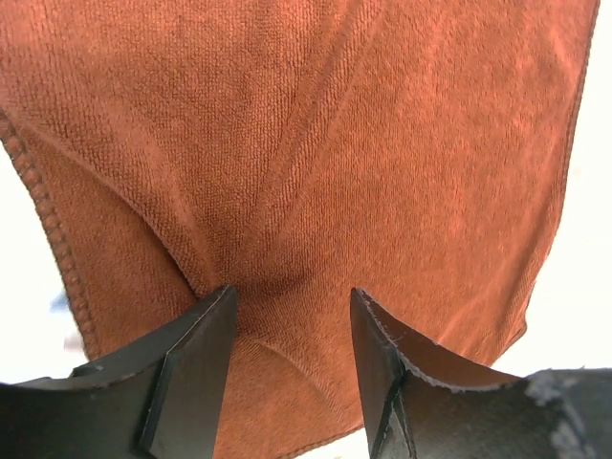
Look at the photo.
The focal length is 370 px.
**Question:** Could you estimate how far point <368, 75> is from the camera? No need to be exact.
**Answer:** 14cm

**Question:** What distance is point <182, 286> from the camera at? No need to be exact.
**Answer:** 13cm

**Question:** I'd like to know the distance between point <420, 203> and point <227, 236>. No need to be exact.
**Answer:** 9cm

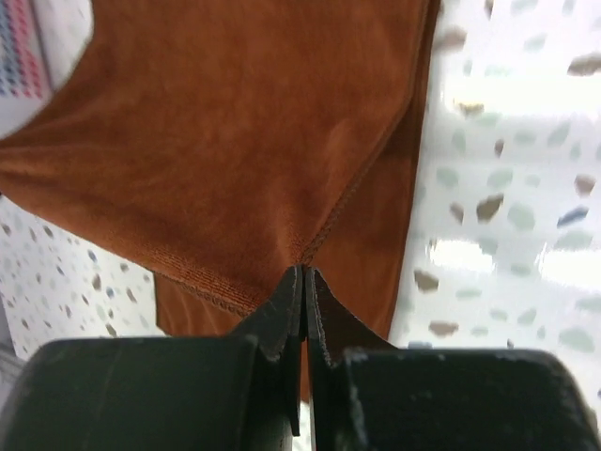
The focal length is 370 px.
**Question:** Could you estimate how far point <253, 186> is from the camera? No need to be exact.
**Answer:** 26cm

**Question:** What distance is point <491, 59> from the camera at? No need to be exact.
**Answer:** 22cm

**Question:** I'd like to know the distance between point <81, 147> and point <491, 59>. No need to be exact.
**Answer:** 31cm

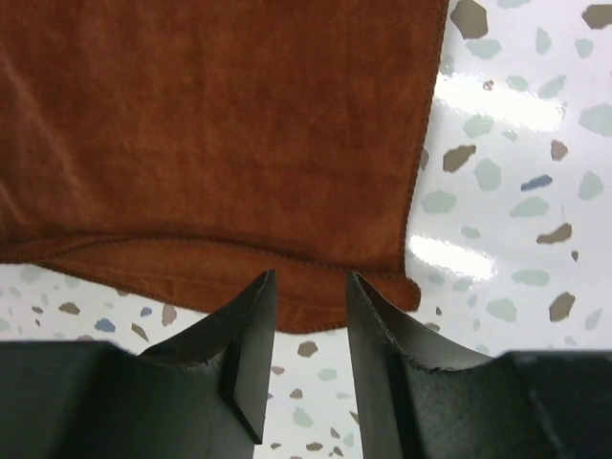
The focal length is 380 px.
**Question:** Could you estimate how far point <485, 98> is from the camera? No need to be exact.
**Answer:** 20cm

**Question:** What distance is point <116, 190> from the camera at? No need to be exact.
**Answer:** 25cm

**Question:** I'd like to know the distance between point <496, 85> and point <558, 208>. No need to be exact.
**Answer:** 8cm

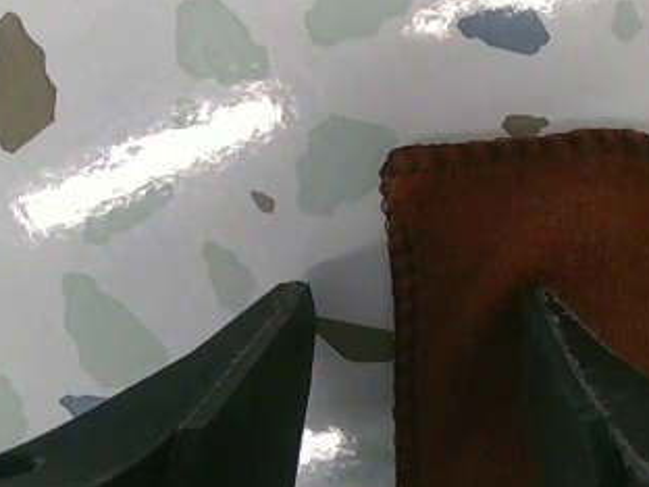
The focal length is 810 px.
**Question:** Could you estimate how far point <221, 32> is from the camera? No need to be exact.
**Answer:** 15cm

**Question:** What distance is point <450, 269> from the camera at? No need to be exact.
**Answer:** 15cm

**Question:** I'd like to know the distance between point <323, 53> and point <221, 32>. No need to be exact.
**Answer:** 2cm

